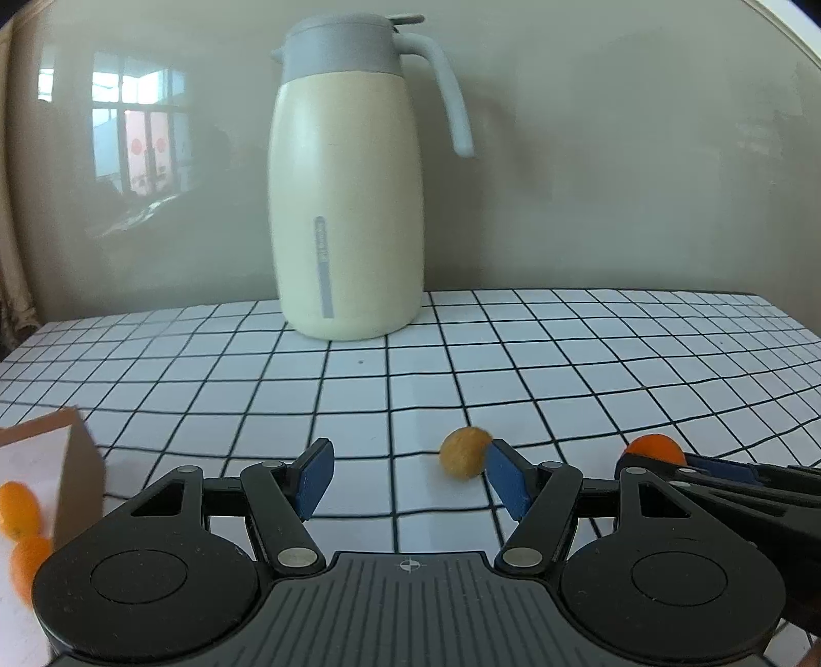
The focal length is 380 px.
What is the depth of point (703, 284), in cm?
44.9
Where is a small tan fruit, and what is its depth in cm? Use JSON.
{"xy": [464, 453], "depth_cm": 17.5}
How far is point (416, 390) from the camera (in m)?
0.25
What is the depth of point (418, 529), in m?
0.16
